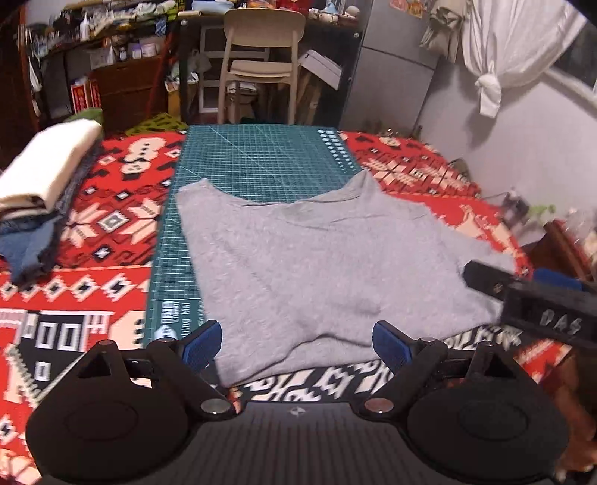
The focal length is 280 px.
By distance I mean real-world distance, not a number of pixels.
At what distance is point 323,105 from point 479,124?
96.7cm

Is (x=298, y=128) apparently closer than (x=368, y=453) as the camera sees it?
No

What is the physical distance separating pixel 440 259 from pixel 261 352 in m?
0.24

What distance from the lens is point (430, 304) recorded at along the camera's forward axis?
0.894 ft

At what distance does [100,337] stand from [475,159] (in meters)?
1.63

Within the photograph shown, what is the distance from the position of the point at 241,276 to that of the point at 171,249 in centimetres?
9.3

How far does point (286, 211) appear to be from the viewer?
0.32 metres

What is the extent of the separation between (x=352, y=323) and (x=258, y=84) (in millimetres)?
1646

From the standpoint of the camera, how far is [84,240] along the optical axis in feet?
0.87

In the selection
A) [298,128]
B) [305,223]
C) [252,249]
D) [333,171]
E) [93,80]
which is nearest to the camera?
[252,249]

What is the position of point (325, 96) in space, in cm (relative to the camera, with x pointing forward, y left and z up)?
(153.8, -17.3, 103.7)

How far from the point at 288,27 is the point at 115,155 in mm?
923

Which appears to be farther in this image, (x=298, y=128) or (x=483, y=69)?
(x=483, y=69)

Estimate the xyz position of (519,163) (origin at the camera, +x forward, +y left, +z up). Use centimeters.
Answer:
(91.9, -102.0, 44.5)

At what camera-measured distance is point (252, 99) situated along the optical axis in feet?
4.82

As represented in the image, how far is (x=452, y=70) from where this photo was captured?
117.1 cm

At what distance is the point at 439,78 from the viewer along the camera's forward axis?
4.240 feet

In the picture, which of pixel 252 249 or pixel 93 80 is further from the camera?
pixel 93 80

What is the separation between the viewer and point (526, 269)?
352 millimetres

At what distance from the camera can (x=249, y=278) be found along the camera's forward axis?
0.25 m

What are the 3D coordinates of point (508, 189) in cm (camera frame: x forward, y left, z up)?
(101.5, -100.0, 33.8)

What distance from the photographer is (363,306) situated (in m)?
0.25

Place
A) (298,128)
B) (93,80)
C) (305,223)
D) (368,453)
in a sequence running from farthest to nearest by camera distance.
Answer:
(93,80) → (298,128) → (305,223) → (368,453)
